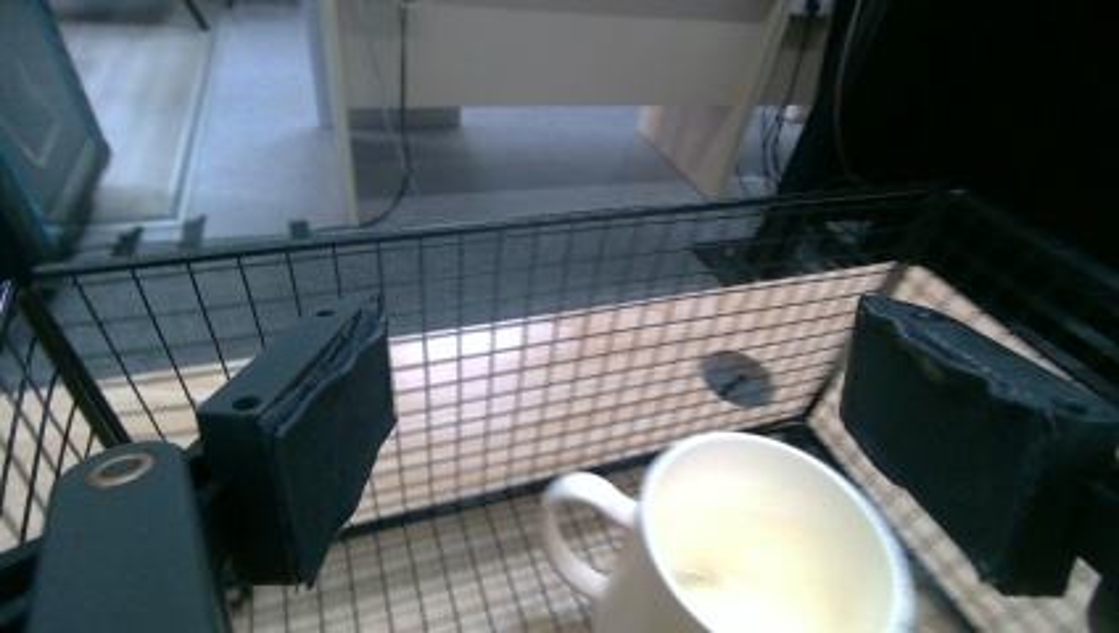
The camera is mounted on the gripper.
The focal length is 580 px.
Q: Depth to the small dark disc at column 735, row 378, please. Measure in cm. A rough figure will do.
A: 38 cm
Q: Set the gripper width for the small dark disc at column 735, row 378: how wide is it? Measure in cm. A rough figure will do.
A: 5 cm
